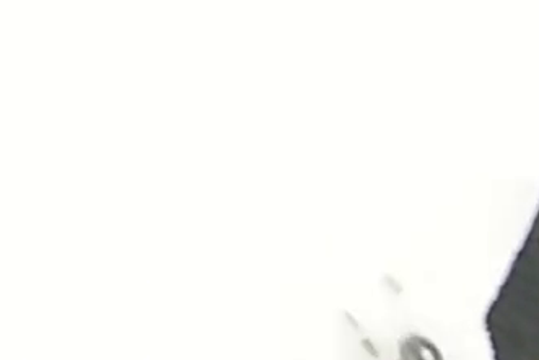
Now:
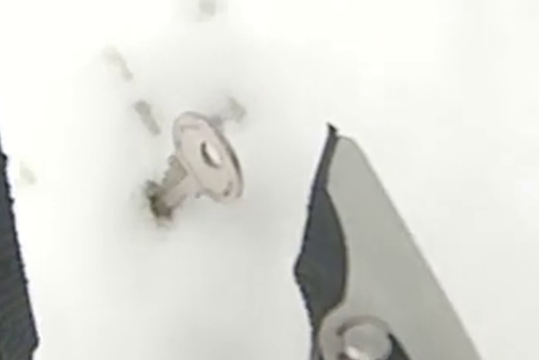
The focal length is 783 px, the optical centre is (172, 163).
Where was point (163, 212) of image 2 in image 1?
out of view
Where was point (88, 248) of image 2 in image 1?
out of view
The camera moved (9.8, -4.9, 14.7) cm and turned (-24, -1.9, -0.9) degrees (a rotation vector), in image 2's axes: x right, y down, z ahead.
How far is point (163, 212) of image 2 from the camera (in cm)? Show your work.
Match in image 1: out of view, so can't triangulate
Depth: about 17.6 cm
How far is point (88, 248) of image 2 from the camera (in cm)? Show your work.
Match in image 1: out of view, so can't triangulate
Depth: about 18.1 cm
